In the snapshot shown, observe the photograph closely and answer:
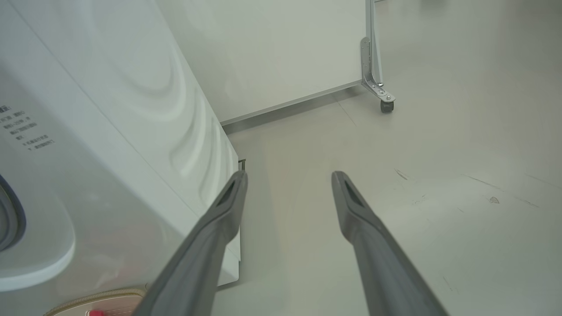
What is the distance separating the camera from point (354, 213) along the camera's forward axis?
0.081 meters

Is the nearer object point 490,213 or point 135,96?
point 135,96

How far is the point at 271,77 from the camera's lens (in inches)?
31.70

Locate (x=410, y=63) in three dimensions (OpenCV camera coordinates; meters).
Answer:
(0.633, -0.540, 1.036)

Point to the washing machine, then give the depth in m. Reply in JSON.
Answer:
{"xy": [109, 131], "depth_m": 0.239}

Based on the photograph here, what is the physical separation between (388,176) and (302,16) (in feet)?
1.899

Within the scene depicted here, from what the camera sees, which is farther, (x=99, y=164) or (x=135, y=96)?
(x=135, y=96)

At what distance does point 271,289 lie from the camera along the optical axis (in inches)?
18.37

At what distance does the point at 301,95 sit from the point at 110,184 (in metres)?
0.767

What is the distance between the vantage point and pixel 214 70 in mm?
756

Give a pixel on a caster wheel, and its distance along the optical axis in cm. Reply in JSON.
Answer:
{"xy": [387, 107], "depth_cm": 78.1}

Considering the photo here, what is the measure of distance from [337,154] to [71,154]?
64.6cm

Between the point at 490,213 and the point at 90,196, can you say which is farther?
the point at 490,213

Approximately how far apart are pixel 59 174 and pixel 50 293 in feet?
1.068

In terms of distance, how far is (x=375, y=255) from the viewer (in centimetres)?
6.6

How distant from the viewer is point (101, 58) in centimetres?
26.0

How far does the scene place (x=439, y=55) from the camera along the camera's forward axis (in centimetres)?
101.7

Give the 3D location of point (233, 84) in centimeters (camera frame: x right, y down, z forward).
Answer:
(-17.8, -33.3, 80.0)

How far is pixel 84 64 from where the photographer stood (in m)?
0.230
